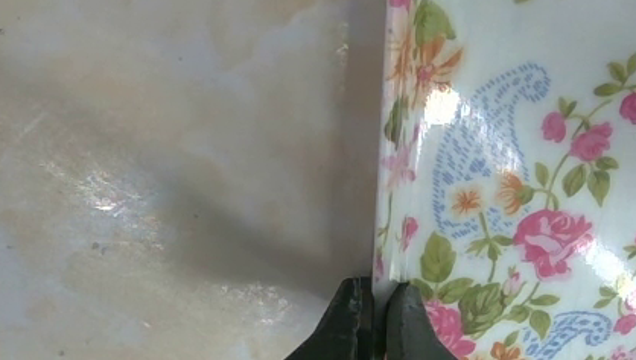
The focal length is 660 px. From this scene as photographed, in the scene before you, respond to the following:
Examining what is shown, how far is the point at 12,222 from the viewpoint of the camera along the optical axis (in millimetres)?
130

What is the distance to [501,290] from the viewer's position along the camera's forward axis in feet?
0.502

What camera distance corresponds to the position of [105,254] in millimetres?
136

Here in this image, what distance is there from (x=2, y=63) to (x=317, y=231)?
6.6 cm

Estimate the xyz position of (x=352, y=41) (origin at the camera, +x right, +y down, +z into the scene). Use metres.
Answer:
(0.007, -0.026, 0.124)

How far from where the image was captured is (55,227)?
132 millimetres

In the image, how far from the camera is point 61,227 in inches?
5.20

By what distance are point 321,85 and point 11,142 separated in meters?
0.057

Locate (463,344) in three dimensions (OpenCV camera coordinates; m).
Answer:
(0.036, 0.041, 0.158)

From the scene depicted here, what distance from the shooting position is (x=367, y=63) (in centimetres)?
12.6

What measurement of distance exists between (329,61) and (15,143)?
0.193ft

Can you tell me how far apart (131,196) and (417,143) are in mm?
58

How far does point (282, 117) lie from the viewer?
0.422 feet

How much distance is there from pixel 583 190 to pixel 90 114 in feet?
0.342

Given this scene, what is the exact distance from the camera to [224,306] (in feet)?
0.477

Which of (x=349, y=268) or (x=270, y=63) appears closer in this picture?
(x=270, y=63)

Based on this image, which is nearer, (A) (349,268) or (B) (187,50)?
(B) (187,50)

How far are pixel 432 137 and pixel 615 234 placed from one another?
0.055m

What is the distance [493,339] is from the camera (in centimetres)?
15.9

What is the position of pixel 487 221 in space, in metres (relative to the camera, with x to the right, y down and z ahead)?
(0.038, 0.009, 0.144)
